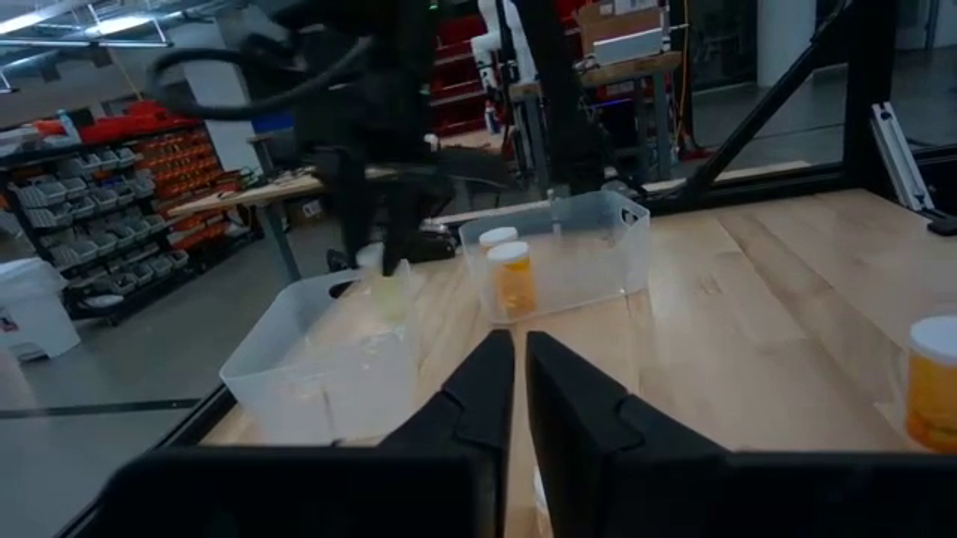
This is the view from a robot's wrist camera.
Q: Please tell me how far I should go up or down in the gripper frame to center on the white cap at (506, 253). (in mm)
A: down 101 mm
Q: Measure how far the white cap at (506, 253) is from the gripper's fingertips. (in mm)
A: approximately 407 mm
